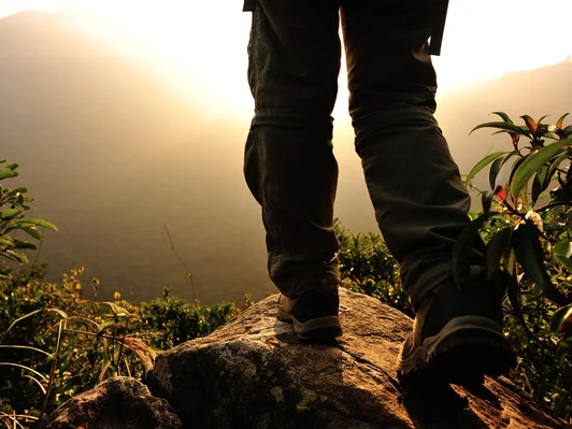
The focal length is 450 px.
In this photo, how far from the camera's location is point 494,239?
33.5 inches

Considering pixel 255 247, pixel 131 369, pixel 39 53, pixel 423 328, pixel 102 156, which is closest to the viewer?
pixel 423 328

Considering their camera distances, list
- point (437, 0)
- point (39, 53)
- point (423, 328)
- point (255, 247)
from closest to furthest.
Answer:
point (423, 328) → point (437, 0) → point (255, 247) → point (39, 53)

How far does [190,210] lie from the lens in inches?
1430

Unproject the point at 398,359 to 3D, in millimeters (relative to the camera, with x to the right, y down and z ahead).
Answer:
(302, 390, 1215)

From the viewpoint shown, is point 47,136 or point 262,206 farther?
point 47,136

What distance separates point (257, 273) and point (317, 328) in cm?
2593

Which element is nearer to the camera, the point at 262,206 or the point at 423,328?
the point at 423,328

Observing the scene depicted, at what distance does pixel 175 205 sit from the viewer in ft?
121

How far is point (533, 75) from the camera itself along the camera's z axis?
24048 millimetres

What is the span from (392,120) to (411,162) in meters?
0.13

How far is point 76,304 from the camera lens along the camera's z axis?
3.39 meters

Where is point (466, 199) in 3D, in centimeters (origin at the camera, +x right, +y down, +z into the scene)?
(45, -4, 112)

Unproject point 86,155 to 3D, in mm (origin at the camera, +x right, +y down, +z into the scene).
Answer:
(-20296, -6019, 45652)

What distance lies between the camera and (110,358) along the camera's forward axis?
5.89 ft

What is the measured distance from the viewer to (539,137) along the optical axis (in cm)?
117

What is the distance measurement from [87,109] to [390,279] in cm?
5595

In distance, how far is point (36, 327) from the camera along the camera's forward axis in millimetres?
2331

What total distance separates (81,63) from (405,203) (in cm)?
6806

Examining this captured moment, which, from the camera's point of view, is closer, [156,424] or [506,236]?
[506,236]

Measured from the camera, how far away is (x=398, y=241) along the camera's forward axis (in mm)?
1119

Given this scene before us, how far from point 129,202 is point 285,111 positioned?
3812 centimetres

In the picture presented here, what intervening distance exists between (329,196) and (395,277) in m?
1.88
